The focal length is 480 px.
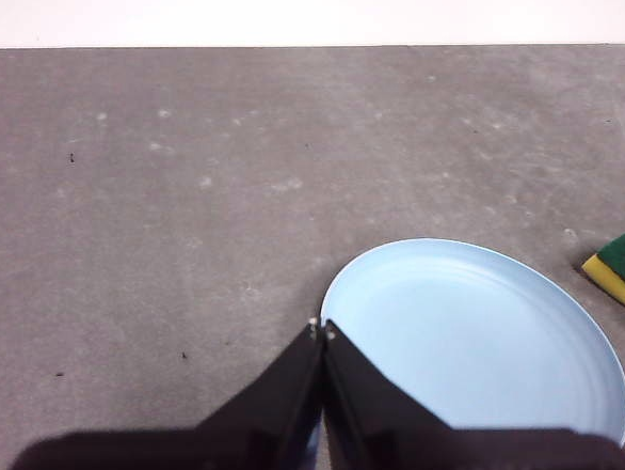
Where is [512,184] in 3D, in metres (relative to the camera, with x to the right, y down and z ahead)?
(0.221, -0.056, 0.534)

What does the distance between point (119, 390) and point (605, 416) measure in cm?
30.0

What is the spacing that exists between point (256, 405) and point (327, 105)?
580 millimetres

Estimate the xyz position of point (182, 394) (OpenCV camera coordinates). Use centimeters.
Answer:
(-7.9, 9.8, 29.9)

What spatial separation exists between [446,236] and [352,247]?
0.095 metres

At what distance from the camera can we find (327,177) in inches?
19.74

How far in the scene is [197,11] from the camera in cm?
69.3

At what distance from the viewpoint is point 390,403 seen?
0.281 ft

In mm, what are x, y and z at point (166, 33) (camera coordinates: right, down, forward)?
(-207, -287, 700)

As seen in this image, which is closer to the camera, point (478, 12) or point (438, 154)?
point (438, 154)

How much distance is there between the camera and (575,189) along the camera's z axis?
21.27 inches

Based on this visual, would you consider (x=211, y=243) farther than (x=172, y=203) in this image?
No

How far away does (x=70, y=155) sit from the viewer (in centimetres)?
48.1

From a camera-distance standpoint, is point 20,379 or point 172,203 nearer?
point 20,379

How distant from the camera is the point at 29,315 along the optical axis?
0.331m

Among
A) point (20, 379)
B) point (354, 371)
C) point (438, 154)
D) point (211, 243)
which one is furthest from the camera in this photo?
point (438, 154)

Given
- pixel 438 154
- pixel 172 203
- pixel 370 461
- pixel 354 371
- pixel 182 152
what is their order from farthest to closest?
pixel 438 154, pixel 182 152, pixel 172 203, pixel 354 371, pixel 370 461

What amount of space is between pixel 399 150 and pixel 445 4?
0.387 m

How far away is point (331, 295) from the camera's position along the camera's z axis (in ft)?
1.124

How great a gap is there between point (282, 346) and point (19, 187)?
0.925 feet

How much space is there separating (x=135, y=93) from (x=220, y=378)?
1.365ft

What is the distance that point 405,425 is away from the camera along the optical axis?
0.254 ft

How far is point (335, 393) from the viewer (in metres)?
0.098
